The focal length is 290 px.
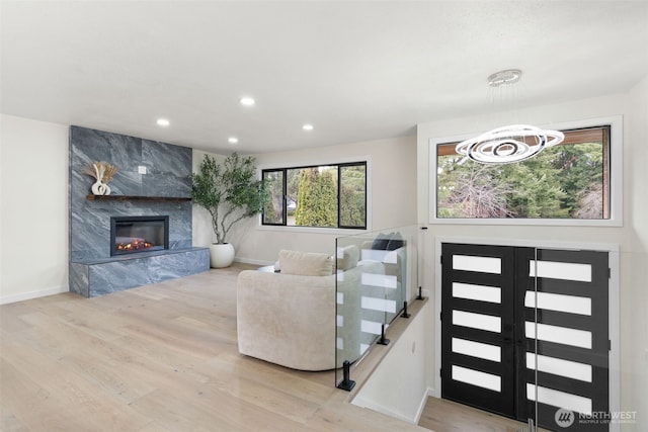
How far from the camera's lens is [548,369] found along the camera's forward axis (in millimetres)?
2994

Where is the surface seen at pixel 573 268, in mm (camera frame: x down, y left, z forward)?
(560, -2654, 3123)

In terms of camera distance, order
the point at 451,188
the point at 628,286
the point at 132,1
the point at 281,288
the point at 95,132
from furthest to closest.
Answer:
the point at 95,132, the point at 451,188, the point at 628,286, the point at 281,288, the point at 132,1

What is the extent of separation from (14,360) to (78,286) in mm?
2154

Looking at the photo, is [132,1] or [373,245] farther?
[373,245]

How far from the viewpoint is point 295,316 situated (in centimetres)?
229

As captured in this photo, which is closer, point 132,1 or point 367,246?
point 132,1

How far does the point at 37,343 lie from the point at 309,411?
275 centimetres

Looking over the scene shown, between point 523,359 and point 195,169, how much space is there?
6.44 metres

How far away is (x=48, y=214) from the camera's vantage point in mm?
4293

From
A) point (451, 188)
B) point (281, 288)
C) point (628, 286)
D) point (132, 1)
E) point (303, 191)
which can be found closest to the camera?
point (132, 1)

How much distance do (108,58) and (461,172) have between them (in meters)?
3.93

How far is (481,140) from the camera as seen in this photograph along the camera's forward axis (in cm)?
229

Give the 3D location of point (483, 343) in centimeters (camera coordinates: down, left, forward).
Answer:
(158, -198, 364)

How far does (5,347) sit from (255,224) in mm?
4432

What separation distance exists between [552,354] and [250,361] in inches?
117

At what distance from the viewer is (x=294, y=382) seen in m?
2.20

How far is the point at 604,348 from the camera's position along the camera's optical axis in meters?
2.98

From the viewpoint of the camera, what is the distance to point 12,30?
6.62 ft

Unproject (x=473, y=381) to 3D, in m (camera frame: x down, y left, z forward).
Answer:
(2.08, -1.87, 3.67)

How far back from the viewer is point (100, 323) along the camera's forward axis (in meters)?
3.26

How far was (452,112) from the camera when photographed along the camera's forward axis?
3613 mm
